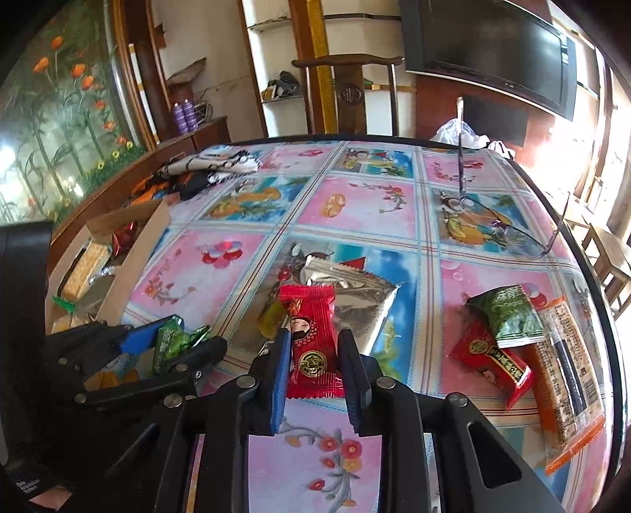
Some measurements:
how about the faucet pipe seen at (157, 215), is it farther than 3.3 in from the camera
Not in the image.
Can the camera see the green packet right now?
Yep.
Work out how far the patterned cloth seen at (205, 166) is from the camera's viewpoint. Roughly is fine.
14 in.
